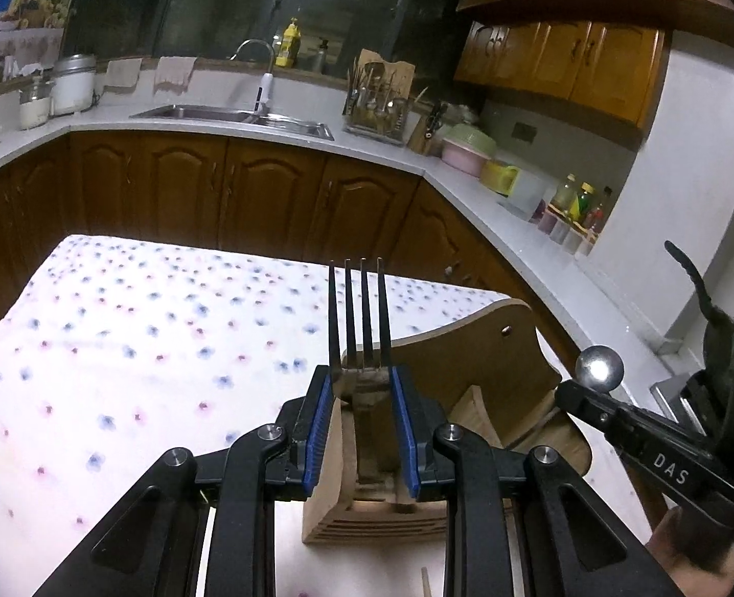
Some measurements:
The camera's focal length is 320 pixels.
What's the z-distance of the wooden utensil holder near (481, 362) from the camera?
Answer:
6 in
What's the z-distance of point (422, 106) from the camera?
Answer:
52 in
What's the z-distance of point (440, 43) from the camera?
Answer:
53 in
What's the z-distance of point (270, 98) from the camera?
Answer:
49 in
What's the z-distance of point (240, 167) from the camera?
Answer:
38 in
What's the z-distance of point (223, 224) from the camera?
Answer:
42 in
